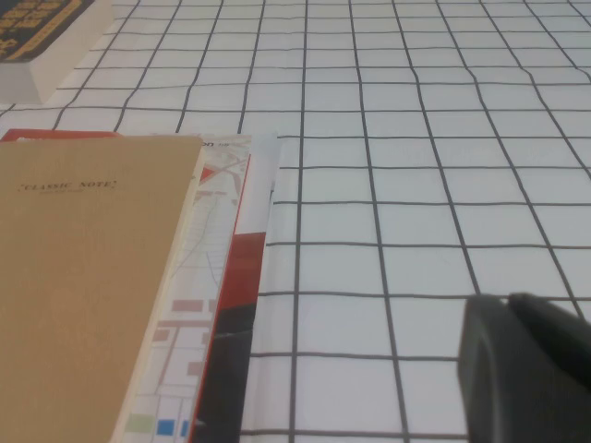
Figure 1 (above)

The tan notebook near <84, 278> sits 0.27 meters from the camera.
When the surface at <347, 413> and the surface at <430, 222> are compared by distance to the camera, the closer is the surface at <347, 413>.
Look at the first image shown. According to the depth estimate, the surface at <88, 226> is 0.29 meters from the camera.
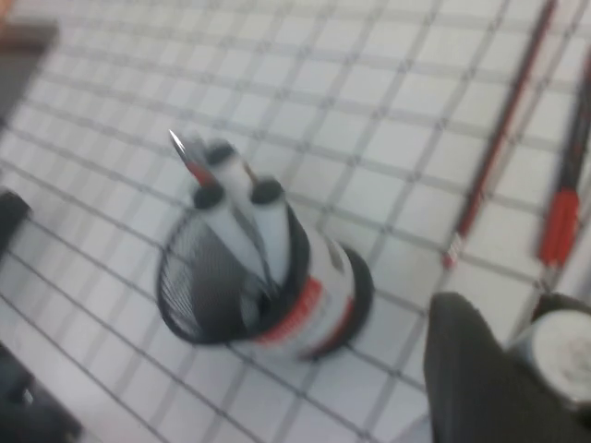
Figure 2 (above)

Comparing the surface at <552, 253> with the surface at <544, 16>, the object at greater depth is the surface at <544, 16>.
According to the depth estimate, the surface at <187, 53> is 0.57 meters from the camera.
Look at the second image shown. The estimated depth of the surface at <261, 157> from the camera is 0.46 meters.
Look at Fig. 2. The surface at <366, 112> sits 0.41 meters from the camera.
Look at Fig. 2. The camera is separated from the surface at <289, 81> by 0.47 meters.
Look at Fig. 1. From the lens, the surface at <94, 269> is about 0.27 meters away.
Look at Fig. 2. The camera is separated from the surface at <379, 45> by 0.43 meters.
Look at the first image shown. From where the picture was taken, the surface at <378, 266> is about 0.31 meters away.
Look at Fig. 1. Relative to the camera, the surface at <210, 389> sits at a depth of 0.25 meters.
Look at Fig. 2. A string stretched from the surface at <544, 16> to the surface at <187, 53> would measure 0.34 meters.
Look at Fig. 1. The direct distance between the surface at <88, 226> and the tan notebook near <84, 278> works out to 0.04 meters.
